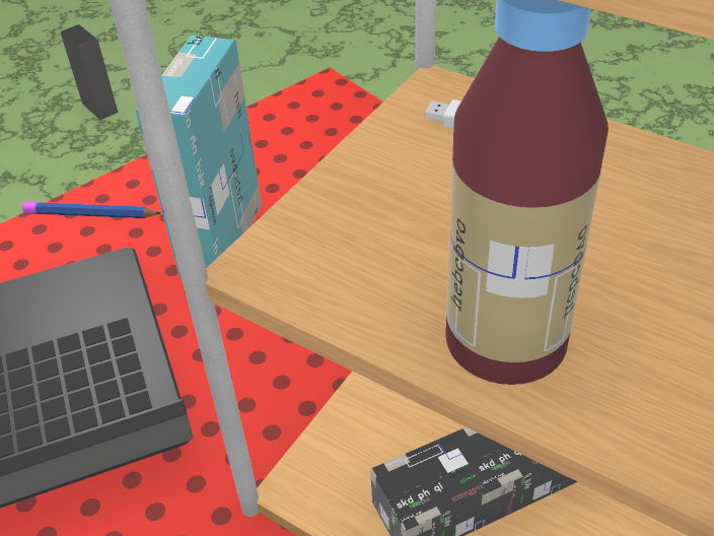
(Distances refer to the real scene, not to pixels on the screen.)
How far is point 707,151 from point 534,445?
0.22m

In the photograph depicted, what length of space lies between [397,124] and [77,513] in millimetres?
327

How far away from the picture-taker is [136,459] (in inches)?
23.79

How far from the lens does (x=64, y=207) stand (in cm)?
78.8

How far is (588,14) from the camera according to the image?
0.900 ft

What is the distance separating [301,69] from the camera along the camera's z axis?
2.66 m

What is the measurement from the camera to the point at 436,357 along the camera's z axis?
387mm

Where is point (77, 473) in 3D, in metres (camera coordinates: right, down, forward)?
(-0.174, 0.128, 0.553)

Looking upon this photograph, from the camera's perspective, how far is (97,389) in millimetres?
637

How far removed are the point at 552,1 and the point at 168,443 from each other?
0.40 meters

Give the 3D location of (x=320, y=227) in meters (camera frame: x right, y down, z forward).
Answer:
(-0.018, -0.020, 0.450)

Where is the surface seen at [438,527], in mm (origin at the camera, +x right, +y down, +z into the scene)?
(48, 152, 521)

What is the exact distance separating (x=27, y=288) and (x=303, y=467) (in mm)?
288

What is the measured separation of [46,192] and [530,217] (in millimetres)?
2179

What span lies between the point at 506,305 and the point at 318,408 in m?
0.32

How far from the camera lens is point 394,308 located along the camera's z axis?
409mm

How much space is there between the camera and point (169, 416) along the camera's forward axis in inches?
16.93

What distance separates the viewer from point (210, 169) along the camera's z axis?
2.178 feet
